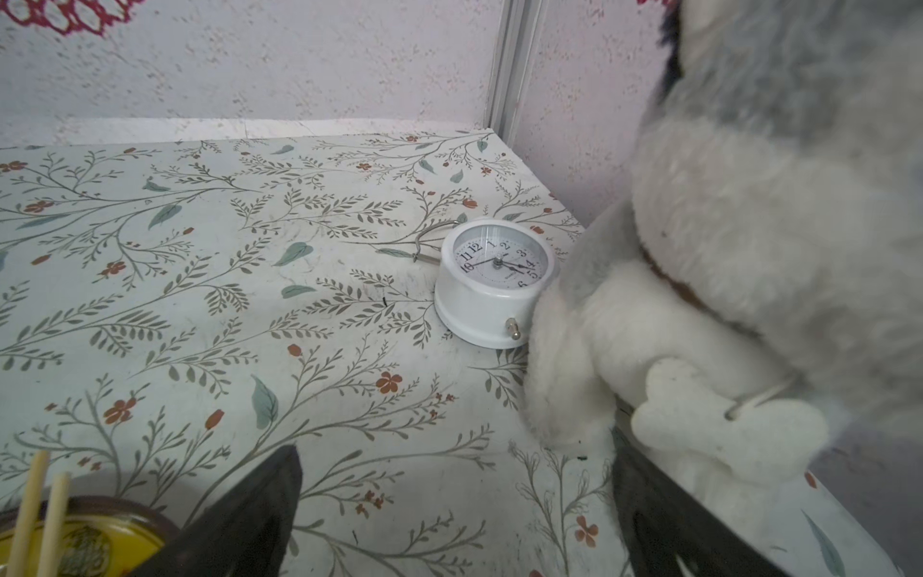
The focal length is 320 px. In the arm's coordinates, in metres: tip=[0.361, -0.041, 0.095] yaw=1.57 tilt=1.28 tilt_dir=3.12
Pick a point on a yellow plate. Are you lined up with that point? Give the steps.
Yellow plate: pixel (100, 544)
Going straight down, the gripper lands at: (441, 536)
Offset right in the image ≈ -0.135 m
Offset up in the image ≈ -0.010 m
Image right, in the arm's axes = (cos(yaw), sin(yaw)) = (cos(1.57), sin(1.57)) = (0.001, 1.000)
Image up, in the arm's axes = (-sin(yaw), cos(yaw)) = (-1.000, 0.001)
Move = offset right × image right + offset up × image up = -0.135 × (0.001, 1.000) + (-0.010) × (-1.000, 0.001) = (0.010, -0.135) m
Target = tip + move = (0.361, -0.041) + (0.010, -0.135) = (0.371, -0.176) m
Distance to move = √(0.010² + (-0.135)²) = 0.135 m
Lined up (within 0.02 m)? 0.135 ≥ 0.02, so no
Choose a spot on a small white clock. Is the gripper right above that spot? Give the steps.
Small white clock: pixel (491, 284)
Going straight down, the gripper lands at: (441, 536)
Offset right in the image ≈ 0.024 m
Offset up in the image ≈ 0.119 m
Image right, in the arm's axes = (cos(yaw), sin(yaw)) = (cos(1.57), sin(1.57)) = (0.001, 1.000)
Image up, in the arm's axes = (-sin(yaw), cos(yaw)) = (-1.000, 0.001)
Move = offset right × image right + offset up × image up = 0.024 × (0.001, 1.000) + 0.119 × (-1.000, 0.001) = (-0.119, 0.024) m
Target = tip + move = (0.361, -0.041) + (-0.119, 0.024) = (0.242, -0.017) m
Distance to move = √((-0.119)² + 0.024²) = 0.121 m
Lined up (within 0.02 m)? 0.121 ≥ 0.02, so no
